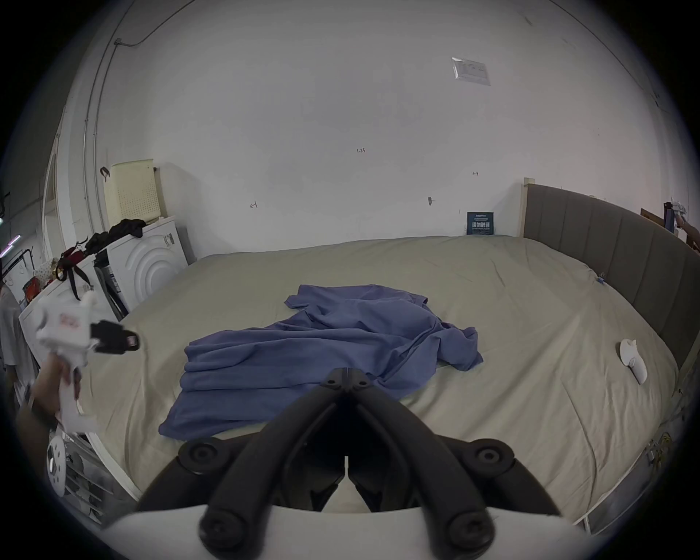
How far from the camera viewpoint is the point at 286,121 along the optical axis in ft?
2.776

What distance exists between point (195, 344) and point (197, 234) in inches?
44.84

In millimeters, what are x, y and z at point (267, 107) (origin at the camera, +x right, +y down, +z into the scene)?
(-446, -936, 804)

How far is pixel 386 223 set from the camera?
105.9 centimetres

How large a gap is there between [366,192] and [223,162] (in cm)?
87.9

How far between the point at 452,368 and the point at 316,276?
514mm

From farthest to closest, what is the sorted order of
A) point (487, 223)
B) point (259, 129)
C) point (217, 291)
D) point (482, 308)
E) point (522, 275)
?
point (487, 223) → point (259, 129) → point (217, 291) → point (522, 275) → point (482, 308)

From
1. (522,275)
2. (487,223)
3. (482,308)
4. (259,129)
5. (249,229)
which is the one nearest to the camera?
(482,308)

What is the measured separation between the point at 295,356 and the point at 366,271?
397 millimetres

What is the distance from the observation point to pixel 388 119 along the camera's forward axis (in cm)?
81.7

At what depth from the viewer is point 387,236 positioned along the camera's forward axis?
1.089 m

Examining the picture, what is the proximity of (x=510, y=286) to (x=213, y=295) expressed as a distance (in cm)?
98.7

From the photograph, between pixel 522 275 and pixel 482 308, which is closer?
pixel 482 308

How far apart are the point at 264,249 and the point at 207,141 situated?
32.02 inches

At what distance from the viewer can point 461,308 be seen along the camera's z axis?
0.450m

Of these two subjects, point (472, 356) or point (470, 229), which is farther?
point (470, 229)

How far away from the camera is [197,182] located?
1010 millimetres

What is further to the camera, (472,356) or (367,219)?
(367,219)

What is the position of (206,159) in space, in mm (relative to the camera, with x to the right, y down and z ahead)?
(-890, -754, 940)

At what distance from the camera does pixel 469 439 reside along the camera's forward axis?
0.196 meters

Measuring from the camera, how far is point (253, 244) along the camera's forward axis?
3.850 ft

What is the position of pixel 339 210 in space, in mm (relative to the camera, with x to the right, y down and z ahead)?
(-54, -366, 1052)

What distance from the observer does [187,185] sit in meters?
1.019
